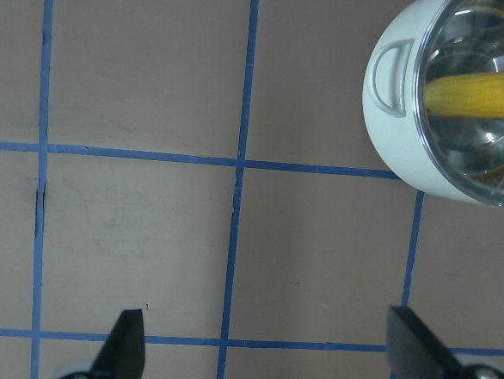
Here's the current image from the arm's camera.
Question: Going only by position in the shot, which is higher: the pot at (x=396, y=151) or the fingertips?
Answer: The pot at (x=396, y=151).

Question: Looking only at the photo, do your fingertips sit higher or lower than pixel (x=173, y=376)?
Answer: Higher.

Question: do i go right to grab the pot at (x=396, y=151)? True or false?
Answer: True.

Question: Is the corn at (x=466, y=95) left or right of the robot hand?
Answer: Right.

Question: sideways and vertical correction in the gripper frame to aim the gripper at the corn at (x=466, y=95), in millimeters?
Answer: 238 mm to the right, 113 mm up.

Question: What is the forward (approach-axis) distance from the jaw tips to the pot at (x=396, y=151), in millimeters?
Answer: 277 mm.

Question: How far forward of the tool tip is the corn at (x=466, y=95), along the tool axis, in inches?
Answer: 10.8 in.

